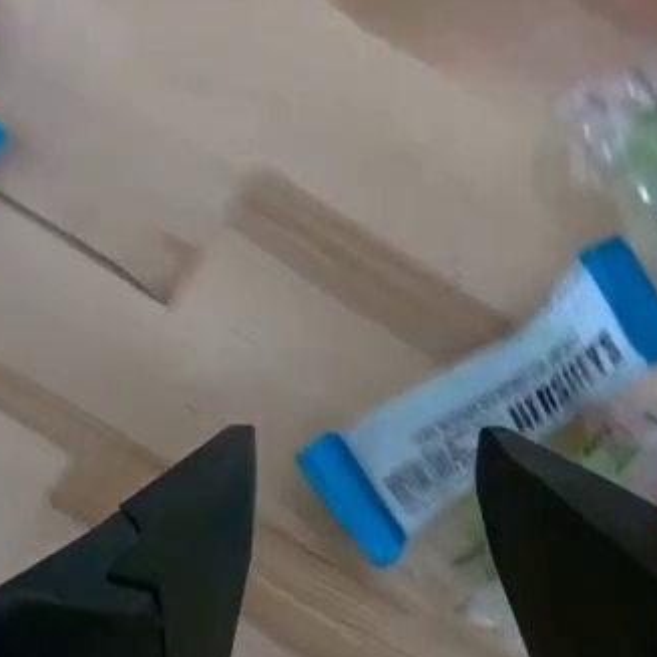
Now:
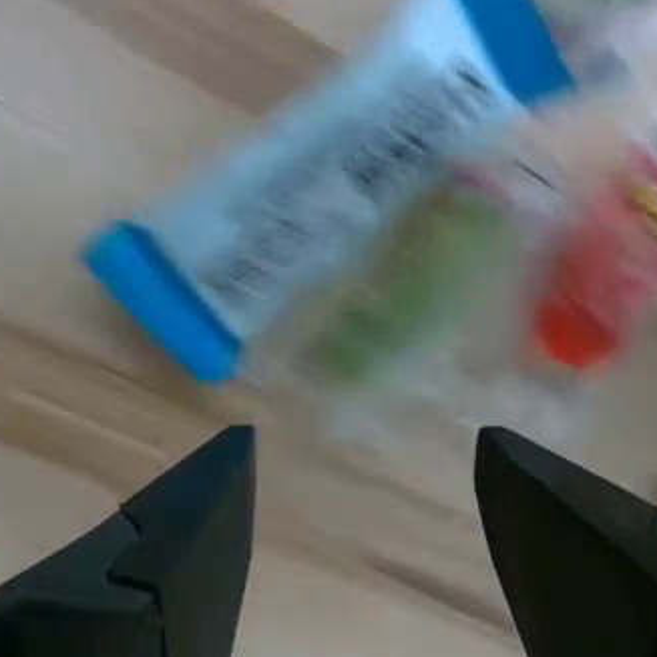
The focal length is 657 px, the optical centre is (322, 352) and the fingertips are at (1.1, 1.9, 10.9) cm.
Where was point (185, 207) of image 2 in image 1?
[376, 426]
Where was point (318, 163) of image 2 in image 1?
[485, 403]
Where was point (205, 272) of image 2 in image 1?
[386, 476]
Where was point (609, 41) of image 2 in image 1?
out of view
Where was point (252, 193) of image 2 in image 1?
[429, 421]
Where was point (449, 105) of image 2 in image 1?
[589, 365]
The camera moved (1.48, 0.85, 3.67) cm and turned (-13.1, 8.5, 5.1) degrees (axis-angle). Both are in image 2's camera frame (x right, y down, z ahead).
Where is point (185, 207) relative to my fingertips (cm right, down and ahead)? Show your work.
Same point in image 1: (376, 426)
Lens distortion: small
With the camera's turn undone = (376, 426) rotated by (13.1, -8.5, -5.1) degrees = (278, 274)
Disparity in x = 278 - 185 = 93 px
Pixels from centre = 278 - 322 = -44 px
Depth = (focal length · move right - pixels from centre · move ahead) / disparity = (657 · 1.48 - (-44) · 3.67) / 93 = (972.36 - (-161.48)) / 93 = 1133.84 / 93 = 12.2 cm
Right of the camera = (x - centre x) · depth / focal length = (185 - 322) · 12.2 / 657 = -2.5 cm
Down from the camera = (y - centre y) · depth / focal length = (207 - 352) · 12.2 / 657 = -2.7 cm
Offset = (right, down, depth) - fingertips = (-2.5, -2.7, 12.2) - (1.1, 1.9, 10.9) = (-3.6, -4.6, 1.3) cm
Between the fingers? no
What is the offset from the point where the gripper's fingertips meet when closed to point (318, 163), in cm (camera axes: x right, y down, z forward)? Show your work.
Same point in image 1: (485, 403)
Lens distortion: small
With the camera's turn undone = (485, 403) rotated by (13.1, -8.5, -5.1) degrees = (383, 242)
Disparity in y = 242 - 163 = 79 px
Pixels from centre = 242 - 352 = -110 px
Depth = (focal length · move down - pixels from centre · move ahead) / disparity = (657 · 0.85 - (-110) · 3.67) / 79 = (558.45 - (-403.7)) / 79 = 962.15 / 79 = 12.2 cm
Right of the camera = (x - centre x) · depth / focal length = (318 - 322) · 12.2 / 657 = -0.1 cm
Down from the camera = (y - centre y) · depth / focal length = (163 - 352) · 12.2 / 657 = -3.5 cm
Offset = (right, down, depth) - fingertips = (-0.1, -3.5, 12.2) - (1.1, 1.9, 10.9) = (-1.2, -5.4, 1.3) cm
Between the fingers? no
